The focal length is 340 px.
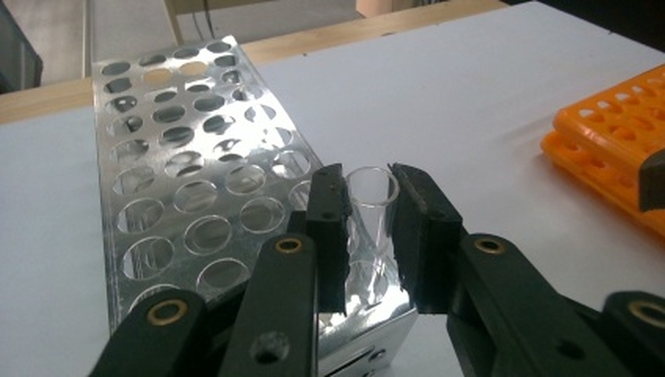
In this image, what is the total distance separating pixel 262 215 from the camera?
0.147 m

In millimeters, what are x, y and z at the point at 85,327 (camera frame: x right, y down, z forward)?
(-136, 76, 185)

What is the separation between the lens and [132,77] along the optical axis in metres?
0.222

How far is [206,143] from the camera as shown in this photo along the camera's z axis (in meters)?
0.177

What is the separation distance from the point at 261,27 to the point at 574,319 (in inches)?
88.15

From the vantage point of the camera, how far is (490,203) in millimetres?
251

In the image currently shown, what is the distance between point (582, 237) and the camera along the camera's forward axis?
0.761 feet

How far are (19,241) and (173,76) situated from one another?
0.484ft

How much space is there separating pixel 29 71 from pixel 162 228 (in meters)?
1.790

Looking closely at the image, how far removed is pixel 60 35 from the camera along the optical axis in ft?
6.362

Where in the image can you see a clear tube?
[370, 206]

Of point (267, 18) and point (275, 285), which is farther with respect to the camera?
point (267, 18)

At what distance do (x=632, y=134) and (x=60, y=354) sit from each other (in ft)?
1.228

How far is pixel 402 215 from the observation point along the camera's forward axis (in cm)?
9.3

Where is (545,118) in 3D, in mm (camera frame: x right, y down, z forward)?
(203, -67, 323)

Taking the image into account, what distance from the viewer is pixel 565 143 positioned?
0.263m

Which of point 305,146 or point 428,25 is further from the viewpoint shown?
point 428,25

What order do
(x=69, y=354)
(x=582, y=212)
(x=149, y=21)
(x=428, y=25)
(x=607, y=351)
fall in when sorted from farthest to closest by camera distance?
(x=149, y=21)
(x=428, y=25)
(x=582, y=212)
(x=69, y=354)
(x=607, y=351)
